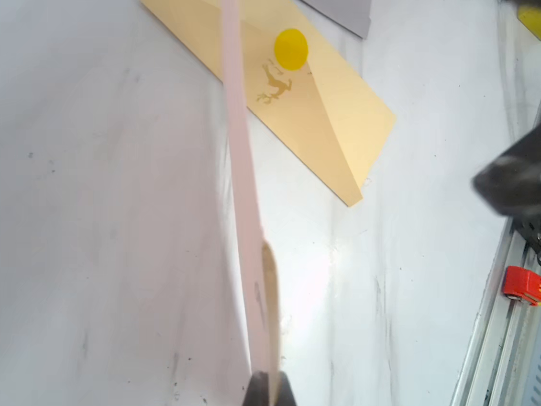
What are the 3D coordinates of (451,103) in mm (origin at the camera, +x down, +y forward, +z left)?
(-105, 366, -205)

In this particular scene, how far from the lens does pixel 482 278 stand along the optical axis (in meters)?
0.335

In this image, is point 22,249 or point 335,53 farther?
point 335,53

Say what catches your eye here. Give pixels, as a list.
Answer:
- yellow envelope (314, 95)
- yellow seal (291, 49)

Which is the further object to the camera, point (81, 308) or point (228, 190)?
point (228, 190)

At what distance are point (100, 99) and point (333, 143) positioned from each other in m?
0.180

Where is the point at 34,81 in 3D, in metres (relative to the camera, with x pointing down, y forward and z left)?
(-0.069, 0.197, 0.143)

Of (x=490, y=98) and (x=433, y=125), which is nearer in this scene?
(x=433, y=125)

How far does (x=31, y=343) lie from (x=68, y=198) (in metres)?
0.077

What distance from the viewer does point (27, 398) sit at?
0.552 feet

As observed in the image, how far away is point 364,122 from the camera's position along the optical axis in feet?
0.997

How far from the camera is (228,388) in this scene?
0.211 m

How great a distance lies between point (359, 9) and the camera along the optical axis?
0.329 meters

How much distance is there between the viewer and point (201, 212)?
0.224m

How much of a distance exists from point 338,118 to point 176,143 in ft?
0.481

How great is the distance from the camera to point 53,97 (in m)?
0.200

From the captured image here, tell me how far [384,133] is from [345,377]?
0.682 ft

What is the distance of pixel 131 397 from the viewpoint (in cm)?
18.8
